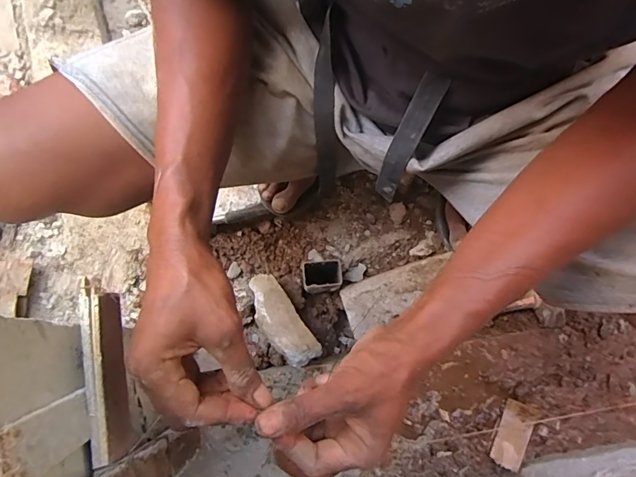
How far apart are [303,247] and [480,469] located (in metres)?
0.420

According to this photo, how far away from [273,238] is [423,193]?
273 millimetres

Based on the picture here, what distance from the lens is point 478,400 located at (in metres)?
0.639

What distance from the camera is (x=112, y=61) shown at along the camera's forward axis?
0.386m

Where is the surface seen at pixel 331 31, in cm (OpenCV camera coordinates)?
(1.2, -18.8, 38.9)

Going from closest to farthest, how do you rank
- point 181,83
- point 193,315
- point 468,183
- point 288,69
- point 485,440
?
point 193,315, point 181,83, point 288,69, point 468,183, point 485,440

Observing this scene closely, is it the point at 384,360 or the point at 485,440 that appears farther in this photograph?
the point at 485,440

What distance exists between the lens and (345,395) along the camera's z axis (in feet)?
0.971

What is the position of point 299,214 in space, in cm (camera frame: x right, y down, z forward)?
(-3.3, -4.1, 72.2)

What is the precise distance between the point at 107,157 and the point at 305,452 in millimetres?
308

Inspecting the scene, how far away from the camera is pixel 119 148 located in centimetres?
39.3

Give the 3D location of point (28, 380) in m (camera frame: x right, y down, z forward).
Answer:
(-0.193, 0.095, 0.273)

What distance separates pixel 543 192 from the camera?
0.319m

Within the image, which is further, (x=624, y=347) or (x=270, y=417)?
(x=624, y=347)

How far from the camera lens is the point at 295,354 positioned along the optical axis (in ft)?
2.052

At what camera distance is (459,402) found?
25.28 inches

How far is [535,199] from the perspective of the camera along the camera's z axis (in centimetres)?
32.2

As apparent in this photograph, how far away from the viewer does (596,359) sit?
25.58 inches

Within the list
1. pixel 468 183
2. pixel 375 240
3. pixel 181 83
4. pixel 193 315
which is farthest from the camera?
pixel 375 240

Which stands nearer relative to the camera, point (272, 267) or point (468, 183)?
point (468, 183)

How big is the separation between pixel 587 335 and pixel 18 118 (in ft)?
2.536

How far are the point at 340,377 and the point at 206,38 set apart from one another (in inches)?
11.21

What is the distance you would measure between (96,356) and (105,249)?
405 mm
